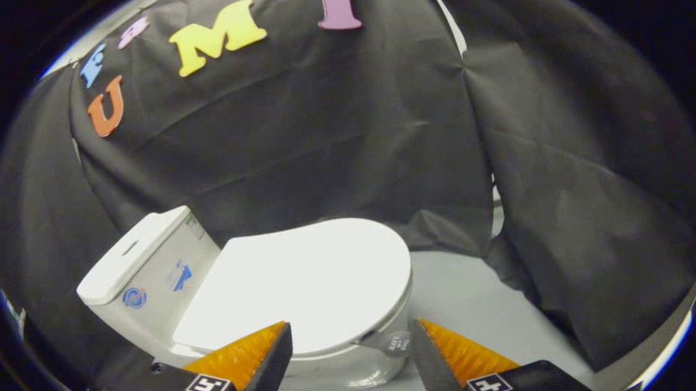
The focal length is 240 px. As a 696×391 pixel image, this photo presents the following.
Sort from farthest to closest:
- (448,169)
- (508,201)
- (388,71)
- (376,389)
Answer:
(448,169) > (388,71) > (508,201) > (376,389)

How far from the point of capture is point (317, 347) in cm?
25.2

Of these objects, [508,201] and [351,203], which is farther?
[351,203]

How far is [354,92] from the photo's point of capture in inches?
33.91

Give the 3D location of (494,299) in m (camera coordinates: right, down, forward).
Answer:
(0.503, 0.388, 0.645)

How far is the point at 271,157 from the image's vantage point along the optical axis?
0.984 m

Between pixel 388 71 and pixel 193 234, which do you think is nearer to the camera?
pixel 193 234

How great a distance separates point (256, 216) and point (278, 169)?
306 mm

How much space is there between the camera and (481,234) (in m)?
0.953

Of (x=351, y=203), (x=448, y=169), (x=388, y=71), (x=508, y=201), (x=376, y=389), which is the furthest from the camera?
(x=351, y=203)

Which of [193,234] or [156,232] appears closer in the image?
[156,232]

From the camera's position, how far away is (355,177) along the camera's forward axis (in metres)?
1.043

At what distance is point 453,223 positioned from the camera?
1.005 meters

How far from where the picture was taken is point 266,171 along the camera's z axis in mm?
1016

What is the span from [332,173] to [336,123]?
0.807 feet

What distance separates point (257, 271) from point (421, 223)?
2.677 ft

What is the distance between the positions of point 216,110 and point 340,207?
761 millimetres

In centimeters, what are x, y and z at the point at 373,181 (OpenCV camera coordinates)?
(10.8, -7.2, 104.4)

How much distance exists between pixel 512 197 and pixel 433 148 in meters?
0.380

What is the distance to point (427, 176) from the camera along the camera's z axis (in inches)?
38.38

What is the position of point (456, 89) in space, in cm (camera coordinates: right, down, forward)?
(38.4, -46.3, 74.8)

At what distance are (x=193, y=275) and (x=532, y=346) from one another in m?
0.964

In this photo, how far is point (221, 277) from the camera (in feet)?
1.483
